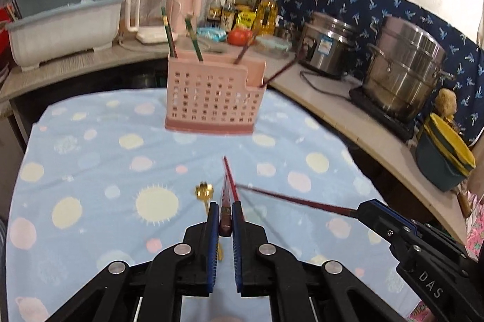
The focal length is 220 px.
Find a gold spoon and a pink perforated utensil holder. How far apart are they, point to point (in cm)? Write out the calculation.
Gold spoon: at (204, 192), depth: about 30.5 cm
Pink perforated utensil holder: at (212, 100), depth: about 38.3 cm
Offset in the image plane: about 15.3 cm
Depth offset = 38.3 - 30.5 = 7.8 cm
Total distance = sqrt(offset in the image plane^2 + depth offset^2) = sqrt(15.3^2 + 7.8^2) = 17.2 cm
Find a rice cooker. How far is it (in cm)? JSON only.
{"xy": [326, 44], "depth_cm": 71.3}
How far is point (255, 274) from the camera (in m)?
0.066
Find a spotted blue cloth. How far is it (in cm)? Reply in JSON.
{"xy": [92, 191], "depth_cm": 27.2}
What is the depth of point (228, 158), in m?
0.381
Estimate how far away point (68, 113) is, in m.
0.395
